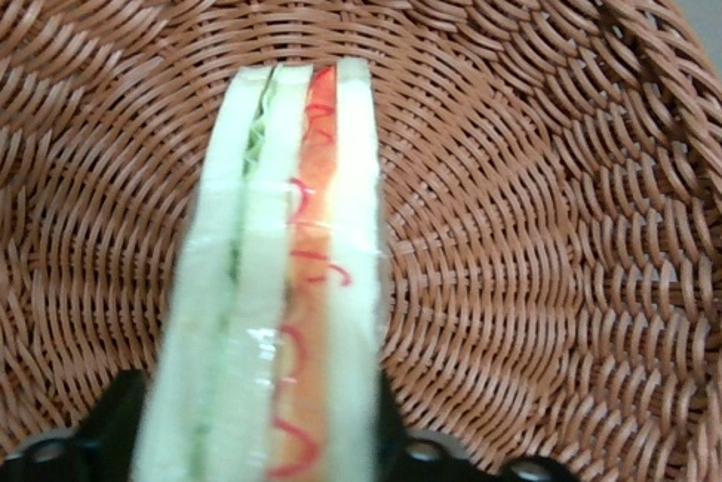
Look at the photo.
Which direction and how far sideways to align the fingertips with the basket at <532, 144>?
4.0 inches to the right
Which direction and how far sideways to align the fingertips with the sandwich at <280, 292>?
0.3 inches to the right
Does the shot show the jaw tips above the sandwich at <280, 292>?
no
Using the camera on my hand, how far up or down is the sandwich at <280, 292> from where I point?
1.4 inches up
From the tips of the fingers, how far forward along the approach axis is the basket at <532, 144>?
2.7 inches
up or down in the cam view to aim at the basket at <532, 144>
up
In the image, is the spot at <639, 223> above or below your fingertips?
above
